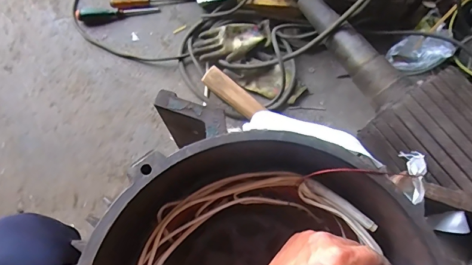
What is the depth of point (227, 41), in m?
0.901
